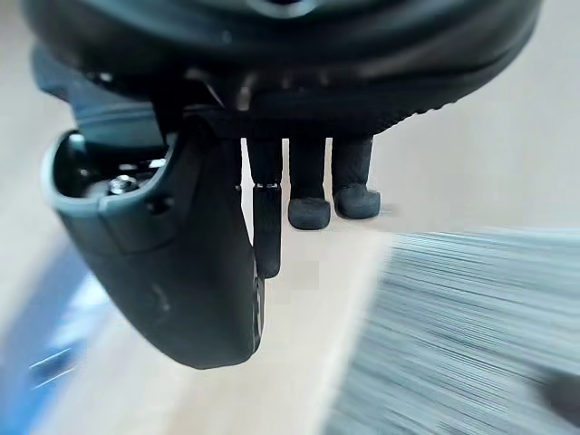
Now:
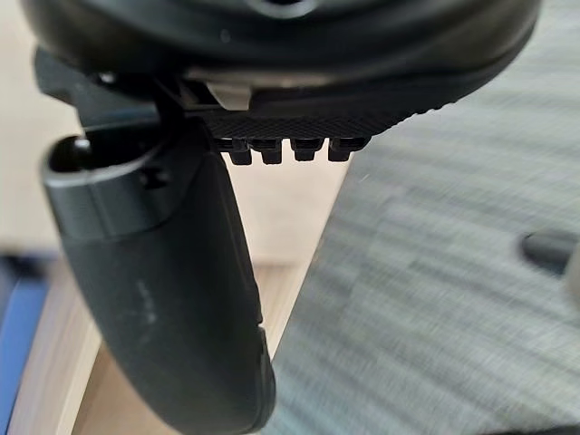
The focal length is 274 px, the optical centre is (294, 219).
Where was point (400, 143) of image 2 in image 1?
[394, 283]
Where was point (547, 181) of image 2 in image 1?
[554, 332]
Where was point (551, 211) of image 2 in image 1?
[566, 366]
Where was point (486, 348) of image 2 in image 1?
out of view
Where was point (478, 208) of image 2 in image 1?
[490, 361]
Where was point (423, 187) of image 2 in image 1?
[426, 332]
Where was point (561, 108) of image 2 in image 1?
[546, 255]
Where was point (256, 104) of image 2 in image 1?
on the gripper
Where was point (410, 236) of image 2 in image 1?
[422, 393]
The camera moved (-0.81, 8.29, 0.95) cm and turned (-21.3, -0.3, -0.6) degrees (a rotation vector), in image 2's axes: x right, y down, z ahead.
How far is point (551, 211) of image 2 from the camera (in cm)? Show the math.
In image 1: (566, 366)
Lens distortion: too large to triangulate
Depth by eye ≈ 46.8 cm
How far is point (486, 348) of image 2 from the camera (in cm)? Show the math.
In image 1: out of view, so can't triangulate
Depth by eye ≈ 48.6 cm
